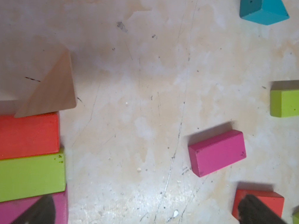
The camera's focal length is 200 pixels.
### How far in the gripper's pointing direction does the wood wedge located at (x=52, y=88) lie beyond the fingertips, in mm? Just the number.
65

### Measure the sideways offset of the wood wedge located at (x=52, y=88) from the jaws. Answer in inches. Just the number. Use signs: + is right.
-2.6

